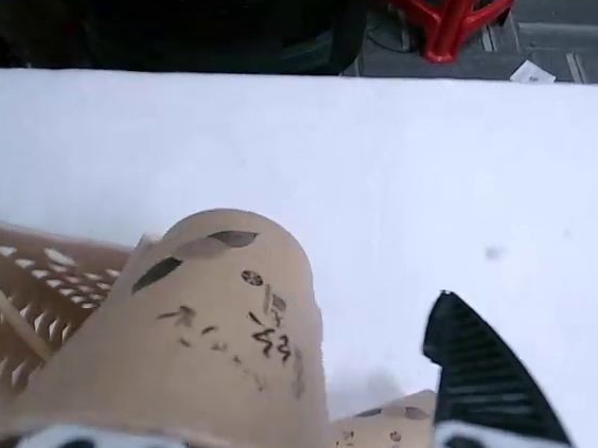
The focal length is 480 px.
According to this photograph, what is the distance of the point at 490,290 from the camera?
33.0 centimetres

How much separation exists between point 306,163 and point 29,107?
0.718 ft

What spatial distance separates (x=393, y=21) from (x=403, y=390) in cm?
116.9

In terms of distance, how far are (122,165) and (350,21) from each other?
1.481 feet

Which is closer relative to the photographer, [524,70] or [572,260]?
[572,260]

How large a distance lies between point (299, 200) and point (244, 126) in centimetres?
7.7

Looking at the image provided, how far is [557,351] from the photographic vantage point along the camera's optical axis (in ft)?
1.037

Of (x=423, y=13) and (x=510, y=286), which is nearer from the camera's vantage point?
(x=510, y=286)

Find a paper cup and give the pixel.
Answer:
(214, 329)

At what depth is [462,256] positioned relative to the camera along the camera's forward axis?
0.339 meters

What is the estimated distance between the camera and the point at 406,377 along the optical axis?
1.007 feet

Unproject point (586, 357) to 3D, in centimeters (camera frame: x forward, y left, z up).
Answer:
(31.5, -19.1, -8.9)

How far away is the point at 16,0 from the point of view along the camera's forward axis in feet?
3.379

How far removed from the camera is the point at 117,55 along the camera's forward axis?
0.668 metres

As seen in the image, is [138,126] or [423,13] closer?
[138,126]

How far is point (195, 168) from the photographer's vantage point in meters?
0.359

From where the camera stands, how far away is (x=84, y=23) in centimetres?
65.0

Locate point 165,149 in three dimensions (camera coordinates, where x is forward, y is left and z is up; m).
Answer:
(0.365, 0.101, 0.056)
